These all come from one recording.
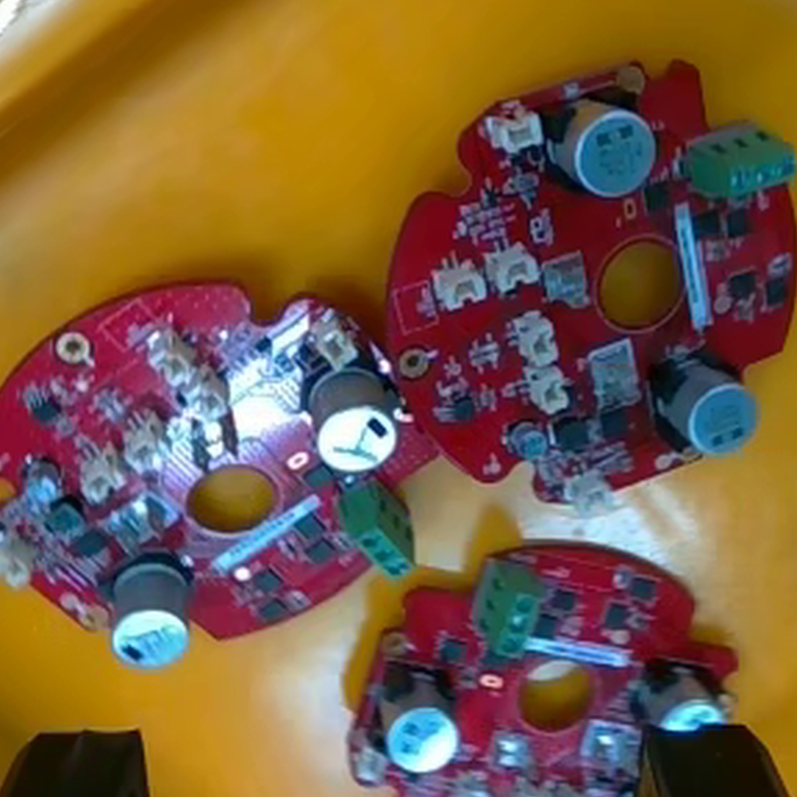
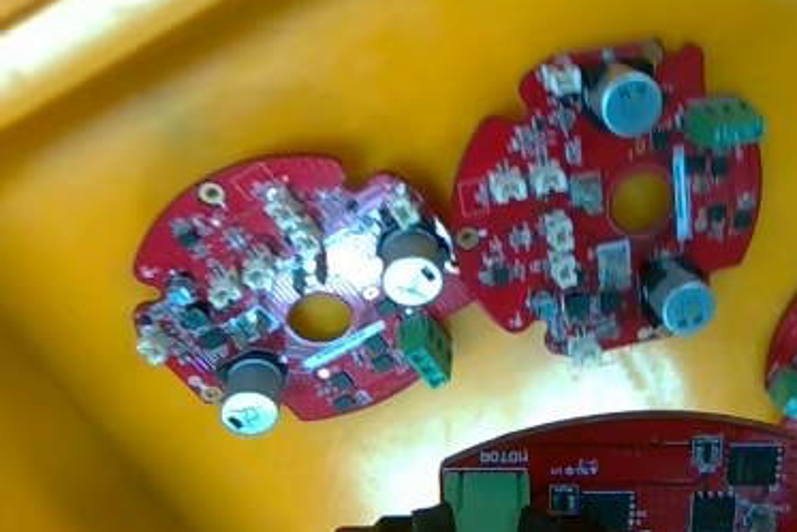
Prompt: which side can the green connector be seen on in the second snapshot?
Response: right

